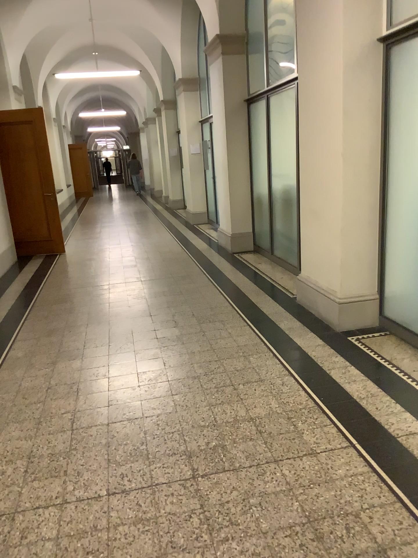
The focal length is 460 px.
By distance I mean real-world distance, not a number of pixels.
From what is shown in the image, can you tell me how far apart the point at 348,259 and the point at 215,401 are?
1637mm

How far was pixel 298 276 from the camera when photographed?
4.68 metres

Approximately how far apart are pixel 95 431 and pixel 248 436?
854 millimetres

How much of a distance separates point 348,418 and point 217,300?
2.32 meters

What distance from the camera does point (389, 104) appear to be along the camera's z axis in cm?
347

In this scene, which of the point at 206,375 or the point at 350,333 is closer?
the point at 206,375

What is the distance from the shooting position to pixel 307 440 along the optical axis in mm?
2398

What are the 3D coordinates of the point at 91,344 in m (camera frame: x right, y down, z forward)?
(-0.98, 0.56, 3.86)

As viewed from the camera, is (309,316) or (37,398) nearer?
(37,398)

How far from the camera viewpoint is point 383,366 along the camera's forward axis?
3117mm

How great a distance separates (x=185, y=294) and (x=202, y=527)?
3.22 metres

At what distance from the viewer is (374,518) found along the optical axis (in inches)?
73.7

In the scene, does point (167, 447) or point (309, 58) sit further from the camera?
point (309, 58)

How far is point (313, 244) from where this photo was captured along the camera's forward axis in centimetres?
421

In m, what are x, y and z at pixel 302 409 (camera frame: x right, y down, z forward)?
(0.54, 0.76, 2.68)

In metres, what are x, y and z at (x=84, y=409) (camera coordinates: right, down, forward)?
(-0.76, 0.81, 2.83)

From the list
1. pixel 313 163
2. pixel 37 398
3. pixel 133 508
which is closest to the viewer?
pixel 133 508

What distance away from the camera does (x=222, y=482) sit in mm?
2135

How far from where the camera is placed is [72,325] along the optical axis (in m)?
4.36

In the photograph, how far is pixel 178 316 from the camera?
4.38 metres

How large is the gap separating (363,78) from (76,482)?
3.22 metres

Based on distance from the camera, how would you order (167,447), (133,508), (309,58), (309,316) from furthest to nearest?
(309,316)
(309,58)
(167,447)
(133,508)

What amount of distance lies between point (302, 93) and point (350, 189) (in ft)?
3.01
